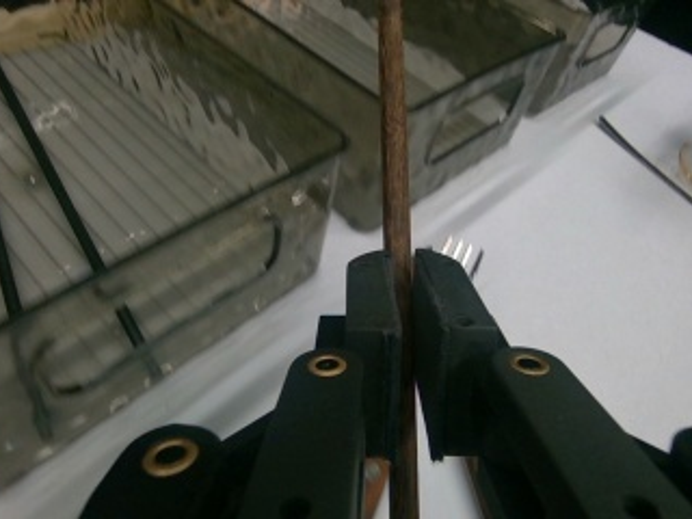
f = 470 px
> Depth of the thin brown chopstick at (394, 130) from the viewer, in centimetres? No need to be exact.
11 centimetres
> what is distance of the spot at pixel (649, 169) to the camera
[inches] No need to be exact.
13 inches
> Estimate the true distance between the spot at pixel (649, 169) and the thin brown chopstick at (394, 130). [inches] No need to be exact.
12 inches
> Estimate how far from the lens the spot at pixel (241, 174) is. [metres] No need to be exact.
0.24 metres
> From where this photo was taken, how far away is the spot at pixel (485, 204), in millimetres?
280 millimetres
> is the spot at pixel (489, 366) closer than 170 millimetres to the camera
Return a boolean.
true
